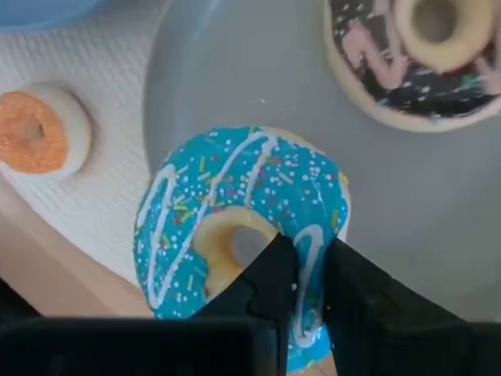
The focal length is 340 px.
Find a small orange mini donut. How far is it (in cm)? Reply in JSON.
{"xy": [39, 130], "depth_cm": 16.8}
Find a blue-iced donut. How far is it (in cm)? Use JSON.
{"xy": [247, 178], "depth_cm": 10.1}
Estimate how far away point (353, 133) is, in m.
0.159
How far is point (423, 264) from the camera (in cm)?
16.5
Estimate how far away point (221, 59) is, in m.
0.159
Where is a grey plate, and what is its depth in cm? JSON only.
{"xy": [481, 215], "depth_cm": 15.5}
